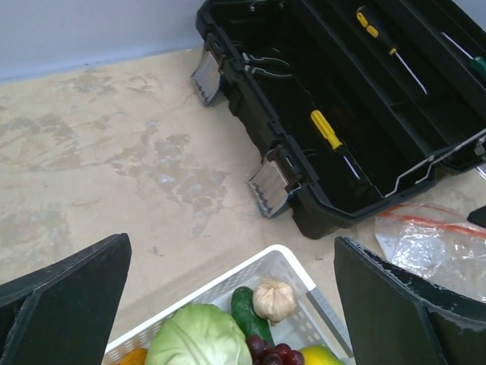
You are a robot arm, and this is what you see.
I need the distance from the fingertips to the cucumber. Looks like 27.1 centimeters.
Please say whether the green cabbage lies to the right of the robot's hand. Yes or no? no
How far must the end effector move forward until its tips are level with the green cabbage? Close to 1.1 centimeters.
